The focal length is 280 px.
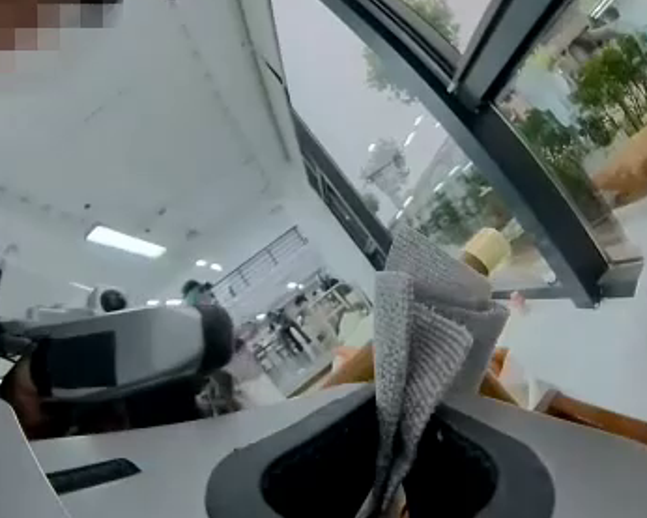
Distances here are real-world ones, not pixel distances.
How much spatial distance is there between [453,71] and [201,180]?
3.267 m

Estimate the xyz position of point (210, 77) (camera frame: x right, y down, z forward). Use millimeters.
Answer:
(-1026, -1512, 2170)

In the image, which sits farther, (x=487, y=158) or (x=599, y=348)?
(x=487, y=158)

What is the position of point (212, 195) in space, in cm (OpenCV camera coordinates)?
(-146.1, -80.5, 364.5)

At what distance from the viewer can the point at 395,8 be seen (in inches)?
23.72

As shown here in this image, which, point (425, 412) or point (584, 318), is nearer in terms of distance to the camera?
point (425, 412)

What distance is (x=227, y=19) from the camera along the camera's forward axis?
1498 millimetres

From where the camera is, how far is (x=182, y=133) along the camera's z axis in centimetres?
252.7

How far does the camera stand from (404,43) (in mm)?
622

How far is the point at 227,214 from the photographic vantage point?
4.200 metres

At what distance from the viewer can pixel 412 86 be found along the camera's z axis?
2.174 ft

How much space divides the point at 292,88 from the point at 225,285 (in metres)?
3.046

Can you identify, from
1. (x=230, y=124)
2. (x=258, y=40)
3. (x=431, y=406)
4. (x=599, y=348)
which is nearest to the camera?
(x=431, y=406)

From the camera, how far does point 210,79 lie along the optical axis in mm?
2198

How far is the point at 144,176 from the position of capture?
104.81 inches

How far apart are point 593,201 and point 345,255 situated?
2.879 meters

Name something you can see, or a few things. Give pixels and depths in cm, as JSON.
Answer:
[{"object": "cloth", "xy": [423, 331], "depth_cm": 8.6}]

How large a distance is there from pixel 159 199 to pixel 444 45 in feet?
10.809
